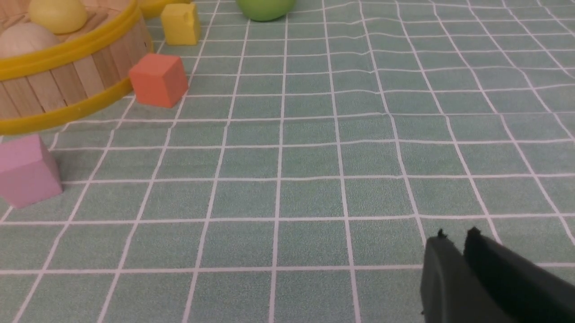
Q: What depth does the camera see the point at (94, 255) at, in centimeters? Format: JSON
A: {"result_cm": 26.4}
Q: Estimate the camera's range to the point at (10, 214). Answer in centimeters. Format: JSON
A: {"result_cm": 29.3}
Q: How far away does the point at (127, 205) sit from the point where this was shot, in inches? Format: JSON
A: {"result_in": 11.7}
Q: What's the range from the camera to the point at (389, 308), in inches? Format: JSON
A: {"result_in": 8.8}
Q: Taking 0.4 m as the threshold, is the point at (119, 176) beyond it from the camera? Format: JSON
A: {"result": false}
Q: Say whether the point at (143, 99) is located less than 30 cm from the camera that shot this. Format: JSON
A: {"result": false}
